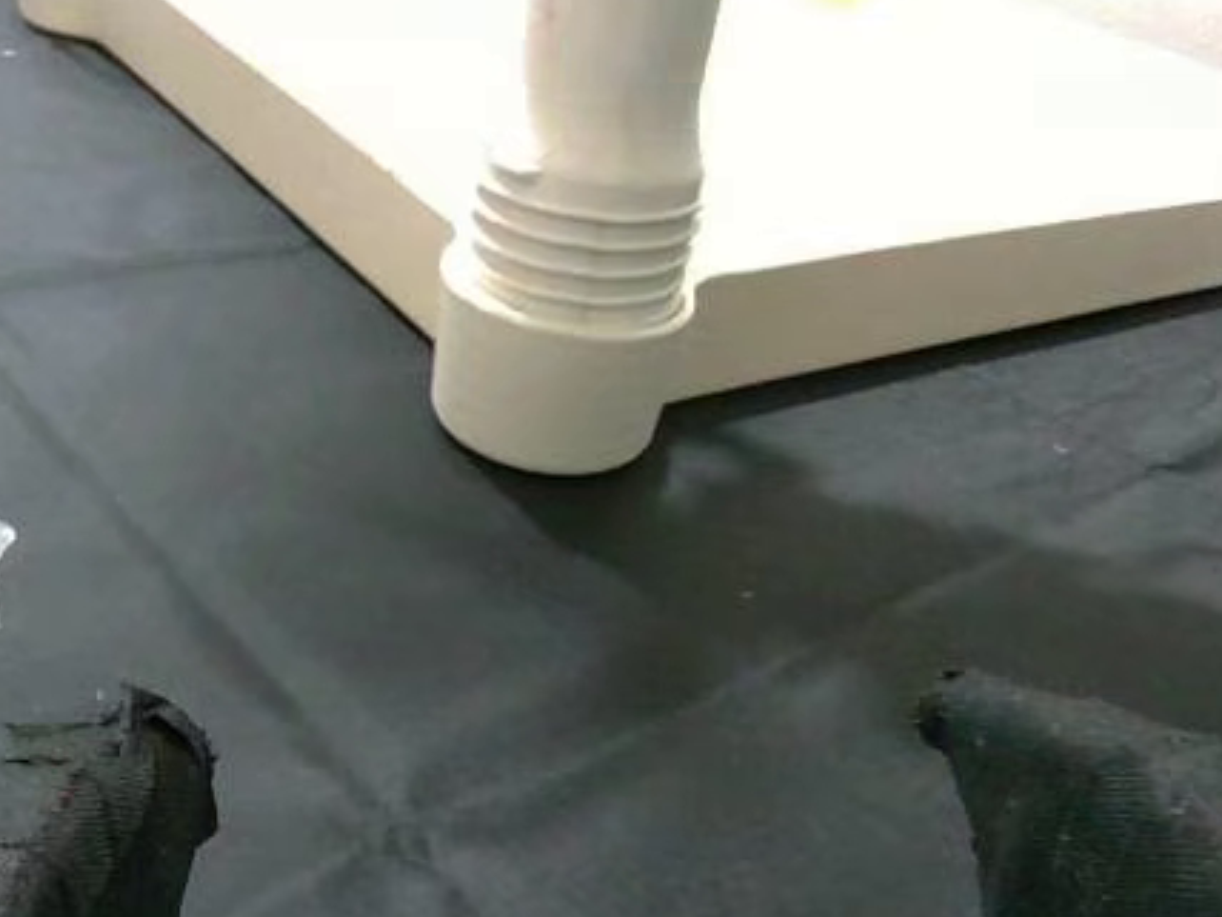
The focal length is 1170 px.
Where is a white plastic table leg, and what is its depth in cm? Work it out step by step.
Pixel: (563, 275)
Edge pixels: (477, 192), (695, 215)
Apparent size = √((695 − 477)² + (215 − 192)²) = 219 px
Real size ≈ 4.3 cm
Distance from the camera = focal length × real size / apparent size = 1170 × 4.3 / 219 = 23.0 cm
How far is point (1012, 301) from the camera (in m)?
0.342
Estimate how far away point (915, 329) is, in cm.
32.5
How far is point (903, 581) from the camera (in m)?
0.255
